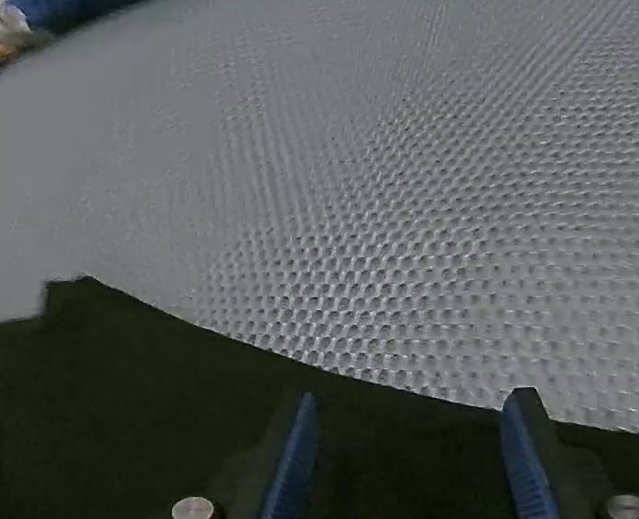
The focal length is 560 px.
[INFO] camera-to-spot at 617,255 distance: 17 centimeters.
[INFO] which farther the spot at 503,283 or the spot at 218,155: The spot at 218,155.
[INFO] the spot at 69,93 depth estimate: 44 centimeters.
